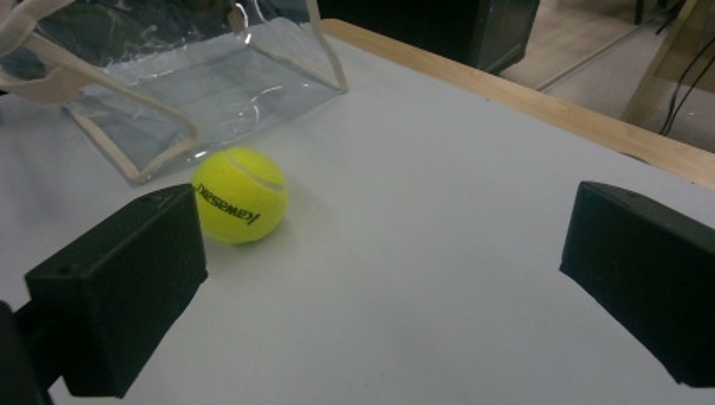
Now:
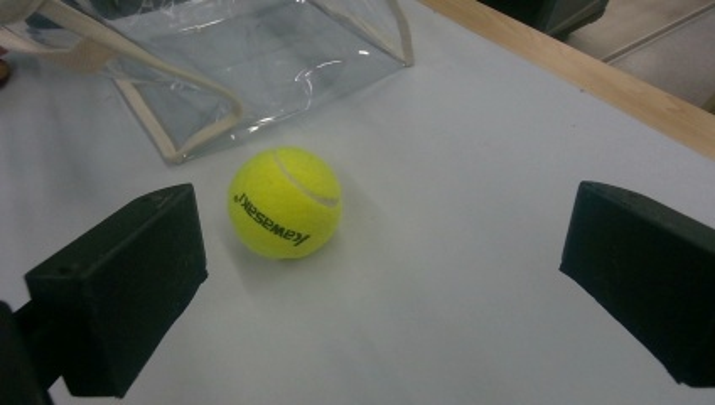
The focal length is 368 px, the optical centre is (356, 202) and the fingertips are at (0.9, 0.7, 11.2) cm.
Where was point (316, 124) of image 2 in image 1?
[265, 142]
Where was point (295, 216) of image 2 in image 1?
[246, 197]
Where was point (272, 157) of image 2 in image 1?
[223, 153]
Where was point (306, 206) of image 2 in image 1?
[254, 188]
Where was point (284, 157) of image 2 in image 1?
[233, 152]
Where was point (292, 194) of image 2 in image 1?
[242, 179]
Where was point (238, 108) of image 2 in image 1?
[195, 131]
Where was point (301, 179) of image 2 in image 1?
[248, 168]
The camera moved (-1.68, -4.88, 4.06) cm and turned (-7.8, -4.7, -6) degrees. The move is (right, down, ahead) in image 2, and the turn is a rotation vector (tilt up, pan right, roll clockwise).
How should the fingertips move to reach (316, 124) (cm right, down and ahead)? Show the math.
Same point in image 1: (265, 142)
Lens distortion: small
Corrected for the turn = (265, 142) rotated by (7.8, 4.7, 6) degrees = (303, 83)
Parallax in y = 83 - 124 = -41 px
Pixels from centre = 83 - 202 = -119 px
Depth = (focal length × move down - pixels from centre × move ahead) / parallax = (368 × (-4.88) - (-119) × 4.06) / (-41) = (-1795.84 - (-483.14)) / (-41) = -1312.7 / (-41) = 32.0 cm
Right of the camera = (x - centre x) × depth / focal length = (316 - 356) × 32.0 / 368 = -3.5 cm
Down from the camera = (y - centre y) × depth / focal length = (124 - 202) × 32.0 / 368 = -6.8 cm
Offset = (right, down, depth) - fingertips = (-3.5, -6.8, 32.0) - (0.9, 0.7, 11.2) = (-4.4, -7.5, 20.8) cm
If I closed now, would that point be between the fingertips? no
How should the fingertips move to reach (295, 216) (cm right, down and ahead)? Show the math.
Same point in image 1: (246, 197)
Lens distortion: small
Corrected for the turn = (246, 197) rotated by (7.8, 4.7, 6) degrees = (281, 137)
Parallax in y = 137 - 216 = -79 px
Pixels from centre = 137 - 202 = -65 px
Depth = (focal length × move down - pixels from centre × move ahead) / parallax = (368 × (-4.88) - (-65) × 4.06) / (-79) = (-1795.84 - (-263.9)) / (-79) = -1531.94 / (-79) = 19.4 cm
Right of the camera = (x - centre x) × depth / focal length = (295 - 356) × 19.4 / 368 = -3.2 cm
Down from the camera = (y - centre y) × depth / focal length = (216 - 202) × 19.4 / 368 = 0.7 cm
Offset = (right, down, depth) - fingertips = (-3.2, 0.7, 19.4) - (0.9, 0.7, 11.2) = (-4.1, 0.0, 8.2) cm
If I closed now, would that point be between the fingertips? no
